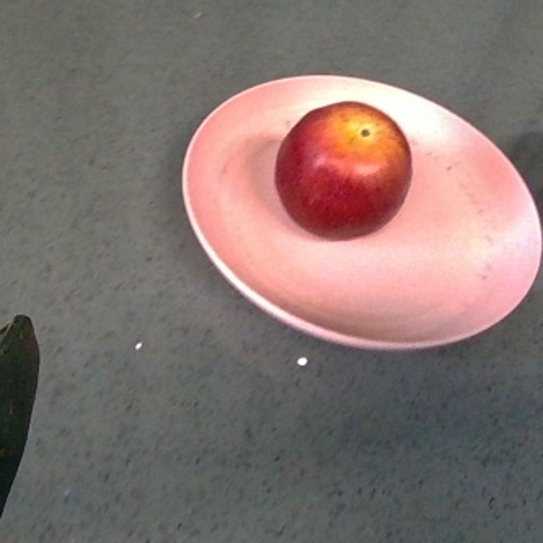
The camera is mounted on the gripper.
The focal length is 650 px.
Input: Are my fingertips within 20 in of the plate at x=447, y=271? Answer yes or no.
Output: Yes
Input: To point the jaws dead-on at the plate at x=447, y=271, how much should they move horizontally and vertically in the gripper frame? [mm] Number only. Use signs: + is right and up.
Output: 119, -157
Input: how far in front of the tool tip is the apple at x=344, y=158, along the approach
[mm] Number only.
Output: 243
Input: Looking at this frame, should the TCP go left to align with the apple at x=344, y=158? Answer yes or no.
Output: No
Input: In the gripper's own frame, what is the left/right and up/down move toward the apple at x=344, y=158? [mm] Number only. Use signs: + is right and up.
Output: 52, -85
